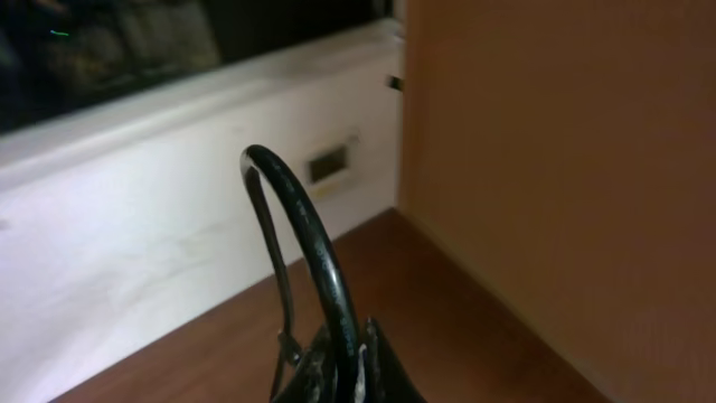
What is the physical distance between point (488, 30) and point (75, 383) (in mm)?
815

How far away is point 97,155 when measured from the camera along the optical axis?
40.8 cm

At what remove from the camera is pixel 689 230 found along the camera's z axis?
379mm

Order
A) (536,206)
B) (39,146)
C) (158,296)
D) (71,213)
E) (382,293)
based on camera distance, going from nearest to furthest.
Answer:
1. (39,146)
2. (71,213)
3. (536,206)
4. (158,296)
5. (382,293)

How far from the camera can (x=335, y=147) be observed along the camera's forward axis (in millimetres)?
621

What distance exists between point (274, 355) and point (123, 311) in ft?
0.80

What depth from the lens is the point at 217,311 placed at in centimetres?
67.1

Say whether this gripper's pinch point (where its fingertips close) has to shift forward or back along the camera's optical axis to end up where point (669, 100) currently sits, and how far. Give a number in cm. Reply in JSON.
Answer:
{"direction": "forward", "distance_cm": 25.4}

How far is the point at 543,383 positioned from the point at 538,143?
15.12 inches

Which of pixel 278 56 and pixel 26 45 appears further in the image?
pixel 278 56

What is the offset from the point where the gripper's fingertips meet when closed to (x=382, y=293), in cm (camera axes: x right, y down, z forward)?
(5.2, 14.2, 59.7)

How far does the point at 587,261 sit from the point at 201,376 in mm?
614

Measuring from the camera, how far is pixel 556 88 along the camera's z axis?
435mm

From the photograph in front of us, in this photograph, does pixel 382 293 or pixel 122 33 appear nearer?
pixel 122 33

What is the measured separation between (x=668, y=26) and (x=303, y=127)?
0.43 metres

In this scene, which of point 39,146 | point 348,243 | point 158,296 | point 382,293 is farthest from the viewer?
point 348,243

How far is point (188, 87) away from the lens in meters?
0.47

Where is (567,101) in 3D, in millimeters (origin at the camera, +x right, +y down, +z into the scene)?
(254, -119, 429)

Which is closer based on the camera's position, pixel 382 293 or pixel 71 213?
pixel 71 213

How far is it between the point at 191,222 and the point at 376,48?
0.39 metres

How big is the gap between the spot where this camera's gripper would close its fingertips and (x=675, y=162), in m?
0.43

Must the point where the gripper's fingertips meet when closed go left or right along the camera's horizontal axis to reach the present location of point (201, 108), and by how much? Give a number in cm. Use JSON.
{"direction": "left", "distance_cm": 19.5}

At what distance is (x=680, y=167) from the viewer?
364mm

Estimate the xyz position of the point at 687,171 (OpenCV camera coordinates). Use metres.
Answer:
(0.334, -0.029, 0.361)

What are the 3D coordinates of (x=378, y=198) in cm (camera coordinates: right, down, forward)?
(5.2, -0.5, 80.0)

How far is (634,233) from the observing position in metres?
0.43

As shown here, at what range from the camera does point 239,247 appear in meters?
0.63
